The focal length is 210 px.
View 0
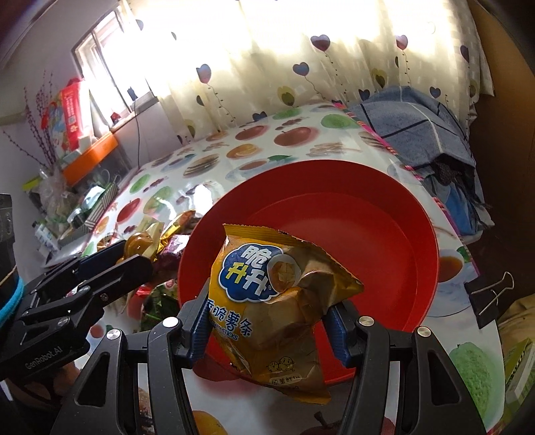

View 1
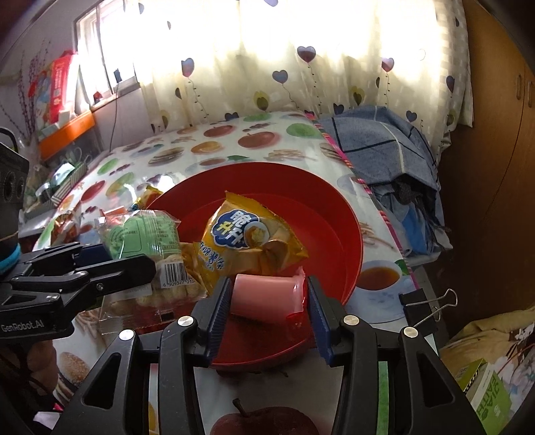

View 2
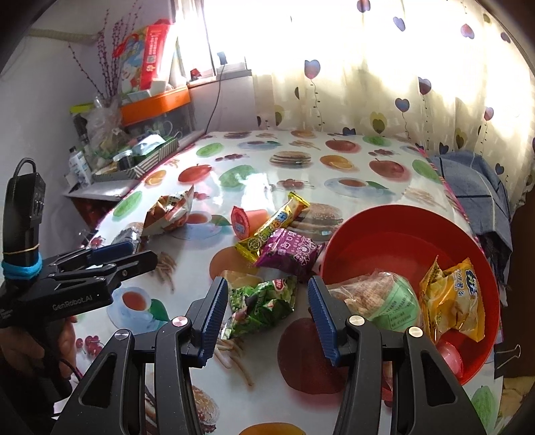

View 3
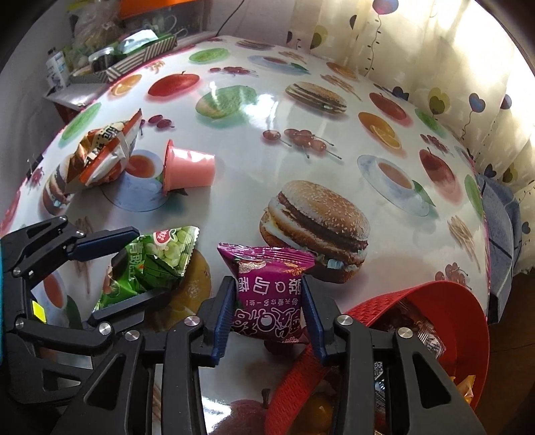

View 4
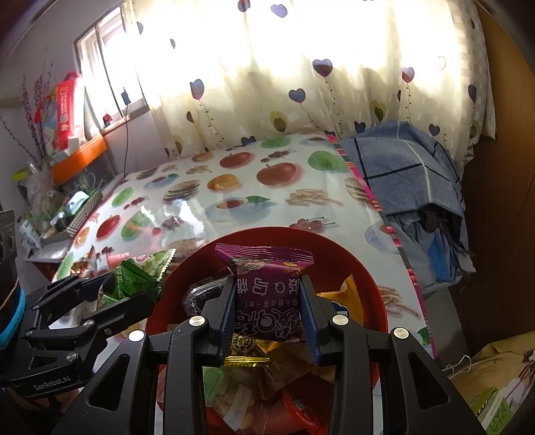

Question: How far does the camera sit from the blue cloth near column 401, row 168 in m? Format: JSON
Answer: {"value_m": 0.428}

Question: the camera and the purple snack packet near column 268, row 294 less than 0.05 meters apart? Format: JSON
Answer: {"value": false}

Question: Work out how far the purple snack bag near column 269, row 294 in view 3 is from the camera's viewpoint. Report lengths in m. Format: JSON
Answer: {"value_m": 0.109}

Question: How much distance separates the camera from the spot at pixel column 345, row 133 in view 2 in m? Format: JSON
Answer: {"value_m": 0.561}

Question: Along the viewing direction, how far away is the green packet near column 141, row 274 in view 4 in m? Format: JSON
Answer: {"value_m": 0.120}

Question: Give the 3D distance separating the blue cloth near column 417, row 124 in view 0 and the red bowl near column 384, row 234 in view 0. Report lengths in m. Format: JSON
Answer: {"value_m": 0.427}

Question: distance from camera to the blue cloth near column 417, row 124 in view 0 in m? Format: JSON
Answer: {"value_m": 0.373}

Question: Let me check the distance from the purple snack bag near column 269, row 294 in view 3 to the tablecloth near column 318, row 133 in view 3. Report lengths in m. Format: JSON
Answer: {"value_m": 0.192}

